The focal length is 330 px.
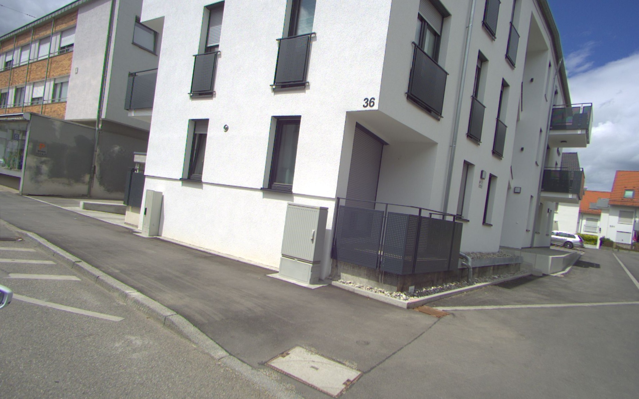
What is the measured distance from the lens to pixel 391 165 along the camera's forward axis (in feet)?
27.7

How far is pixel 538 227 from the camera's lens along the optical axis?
58.9 feet

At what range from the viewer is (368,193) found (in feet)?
26.7

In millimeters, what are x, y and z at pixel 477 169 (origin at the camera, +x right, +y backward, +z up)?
(4543, -9518, 1101)

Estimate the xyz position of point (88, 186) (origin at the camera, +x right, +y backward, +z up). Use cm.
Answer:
(-1135, -1603, 102)

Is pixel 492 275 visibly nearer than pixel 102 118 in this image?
Yes

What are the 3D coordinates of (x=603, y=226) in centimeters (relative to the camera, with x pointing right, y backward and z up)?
(4063, -4719, -254)

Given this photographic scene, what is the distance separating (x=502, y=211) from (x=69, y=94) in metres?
22.3

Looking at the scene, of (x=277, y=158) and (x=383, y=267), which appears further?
(x=277, y=158)

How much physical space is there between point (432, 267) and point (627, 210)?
54.4 meters

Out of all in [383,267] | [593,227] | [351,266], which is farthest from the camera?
[593,227]

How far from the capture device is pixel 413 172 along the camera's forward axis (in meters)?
8.09

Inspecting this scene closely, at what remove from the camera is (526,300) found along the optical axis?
7160 millimetres

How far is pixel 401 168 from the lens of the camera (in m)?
8.26

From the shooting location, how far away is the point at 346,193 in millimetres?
6636

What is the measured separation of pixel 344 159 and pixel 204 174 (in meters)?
3.90

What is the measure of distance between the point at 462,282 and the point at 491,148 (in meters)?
4.69

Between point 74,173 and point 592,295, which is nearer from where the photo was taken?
point 592,295

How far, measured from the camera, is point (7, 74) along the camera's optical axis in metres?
24.1

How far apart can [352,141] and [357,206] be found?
162 cm

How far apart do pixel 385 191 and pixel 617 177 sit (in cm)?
5683

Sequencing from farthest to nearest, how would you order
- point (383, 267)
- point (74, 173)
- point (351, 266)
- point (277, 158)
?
point (74, 173) > point (277, 158) > point (351, 266) > point (383, 267)

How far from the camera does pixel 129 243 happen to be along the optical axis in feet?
25.4
